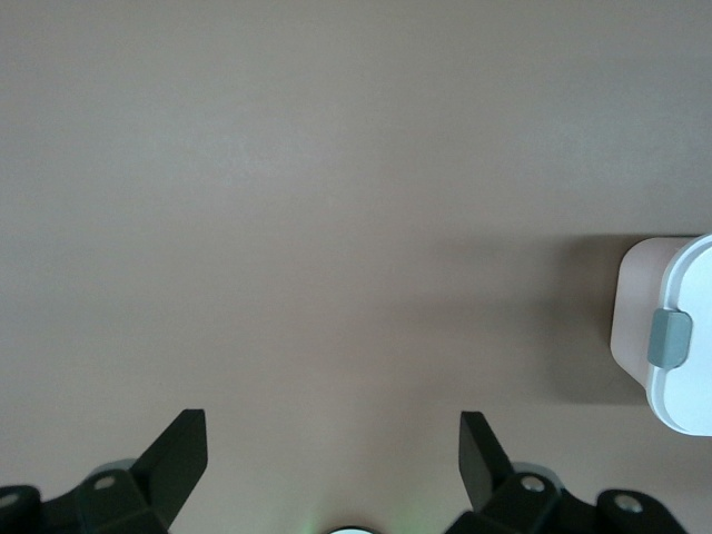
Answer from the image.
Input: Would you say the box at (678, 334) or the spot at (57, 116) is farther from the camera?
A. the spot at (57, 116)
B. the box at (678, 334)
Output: A.
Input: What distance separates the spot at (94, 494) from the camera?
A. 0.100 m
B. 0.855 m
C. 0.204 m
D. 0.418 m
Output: A.
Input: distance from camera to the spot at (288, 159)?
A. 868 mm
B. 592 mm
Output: B.
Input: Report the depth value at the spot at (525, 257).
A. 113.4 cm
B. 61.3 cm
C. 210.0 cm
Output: B.
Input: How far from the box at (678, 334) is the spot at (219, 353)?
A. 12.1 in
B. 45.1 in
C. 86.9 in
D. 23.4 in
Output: D.
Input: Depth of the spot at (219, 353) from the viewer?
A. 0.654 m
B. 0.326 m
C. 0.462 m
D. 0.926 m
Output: A.
